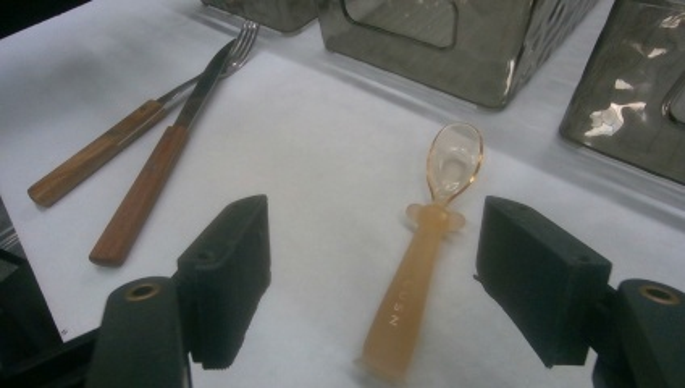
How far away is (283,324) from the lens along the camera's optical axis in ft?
0.504

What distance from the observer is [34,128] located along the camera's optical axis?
27.3 centimetres

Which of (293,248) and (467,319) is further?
(293,248)

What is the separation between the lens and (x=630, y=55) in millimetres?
141

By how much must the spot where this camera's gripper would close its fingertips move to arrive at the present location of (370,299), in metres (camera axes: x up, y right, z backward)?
(-0.040, 0.004, -0.042)

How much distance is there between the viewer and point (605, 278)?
0.219 feet

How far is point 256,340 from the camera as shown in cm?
15.1

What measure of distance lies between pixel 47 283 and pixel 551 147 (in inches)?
10.97

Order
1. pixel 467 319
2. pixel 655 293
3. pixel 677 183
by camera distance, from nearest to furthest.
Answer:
pixel 655 293
pixel 467 319
pixel 677 183

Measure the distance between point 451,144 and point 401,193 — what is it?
4.4 cm

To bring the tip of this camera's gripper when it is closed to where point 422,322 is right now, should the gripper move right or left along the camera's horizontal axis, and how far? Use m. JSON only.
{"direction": "right", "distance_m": 0.024}

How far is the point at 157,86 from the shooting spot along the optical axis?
28.4 centimetres

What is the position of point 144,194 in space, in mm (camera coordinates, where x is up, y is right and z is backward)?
(0, -113, -201)

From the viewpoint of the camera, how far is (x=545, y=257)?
0.074m

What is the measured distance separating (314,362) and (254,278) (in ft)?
0.242

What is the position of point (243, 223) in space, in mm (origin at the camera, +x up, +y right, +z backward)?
(-7, -23, -83)

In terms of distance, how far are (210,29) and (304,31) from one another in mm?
98

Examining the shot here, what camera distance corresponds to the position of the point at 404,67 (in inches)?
9.14

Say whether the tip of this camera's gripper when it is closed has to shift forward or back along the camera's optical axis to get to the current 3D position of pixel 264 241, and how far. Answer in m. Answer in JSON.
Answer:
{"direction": "back", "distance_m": 0.018}

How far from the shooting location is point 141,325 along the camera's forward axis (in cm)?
5.6

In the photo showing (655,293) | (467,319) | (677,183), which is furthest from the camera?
(677,183)

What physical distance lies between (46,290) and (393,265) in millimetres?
180

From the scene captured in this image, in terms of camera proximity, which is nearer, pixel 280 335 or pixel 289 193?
pixel 280 335

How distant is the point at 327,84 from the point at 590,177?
171 mm

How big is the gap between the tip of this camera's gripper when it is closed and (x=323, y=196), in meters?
0.082

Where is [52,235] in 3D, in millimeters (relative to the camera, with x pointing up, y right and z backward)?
(-24, -170, -205)

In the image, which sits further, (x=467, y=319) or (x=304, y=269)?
(x=304, y=269)
